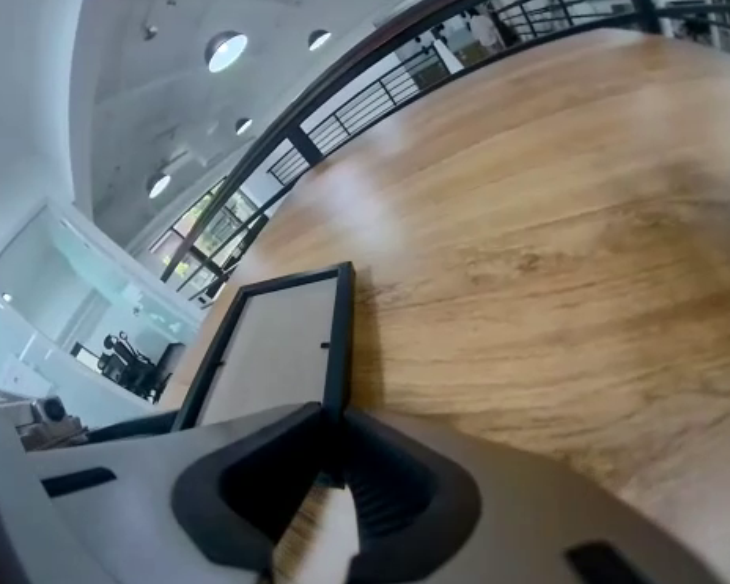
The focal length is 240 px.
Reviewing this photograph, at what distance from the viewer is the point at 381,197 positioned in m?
0.27

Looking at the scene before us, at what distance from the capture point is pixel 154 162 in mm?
2983

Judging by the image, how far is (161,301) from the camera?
5.953 feet

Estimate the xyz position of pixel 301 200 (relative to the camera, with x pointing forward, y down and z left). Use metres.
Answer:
(0.518, -0.214, 0.145)

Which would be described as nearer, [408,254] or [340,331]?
[340,331]

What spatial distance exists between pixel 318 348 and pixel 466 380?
84mm

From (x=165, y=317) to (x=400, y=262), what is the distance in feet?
9.64

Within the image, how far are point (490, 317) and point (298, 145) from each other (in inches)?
37.48

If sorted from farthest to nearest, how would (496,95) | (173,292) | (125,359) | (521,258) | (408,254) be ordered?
1. (125,359)
2. (173,292)
3. (496,95)
4. (408,254)
5. (521,258)

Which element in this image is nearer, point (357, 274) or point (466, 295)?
point (466, 295)

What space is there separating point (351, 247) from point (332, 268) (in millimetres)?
60

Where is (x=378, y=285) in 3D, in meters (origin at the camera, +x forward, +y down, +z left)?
(0.175, -0.005, -0.010)

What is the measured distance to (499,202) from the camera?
0.16 metres

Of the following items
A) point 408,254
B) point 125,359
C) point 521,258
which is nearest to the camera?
point 521,258

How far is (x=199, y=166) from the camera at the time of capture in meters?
3.87

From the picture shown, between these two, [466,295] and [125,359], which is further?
[125,359]

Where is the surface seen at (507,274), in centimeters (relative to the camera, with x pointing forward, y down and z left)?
(12.1, -0.9, -7.7)

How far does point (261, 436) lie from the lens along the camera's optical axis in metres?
0.07

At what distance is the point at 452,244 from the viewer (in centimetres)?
15.8

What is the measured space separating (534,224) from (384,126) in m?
0.55

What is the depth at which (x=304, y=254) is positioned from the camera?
29.8 cm

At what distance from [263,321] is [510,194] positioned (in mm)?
207

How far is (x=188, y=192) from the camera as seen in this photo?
385.1 centimetres
